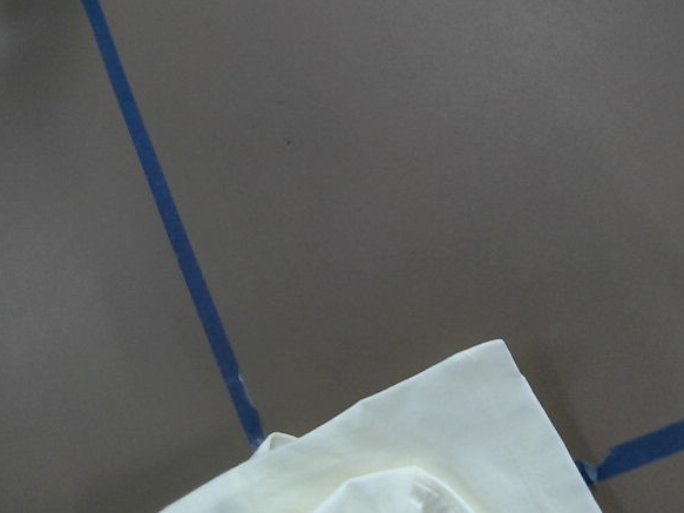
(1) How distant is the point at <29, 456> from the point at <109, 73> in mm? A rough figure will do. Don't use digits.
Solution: two hundred seventeen millimetres
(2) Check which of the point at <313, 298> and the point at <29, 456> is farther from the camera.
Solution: the point at <29, 456>
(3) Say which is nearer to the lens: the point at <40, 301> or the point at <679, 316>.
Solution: the point at <679, 316>
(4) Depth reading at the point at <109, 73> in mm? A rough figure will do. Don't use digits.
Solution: three hundred ten millimetres
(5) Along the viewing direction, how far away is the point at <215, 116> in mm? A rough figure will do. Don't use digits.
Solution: two hundred eighty-five millimetres
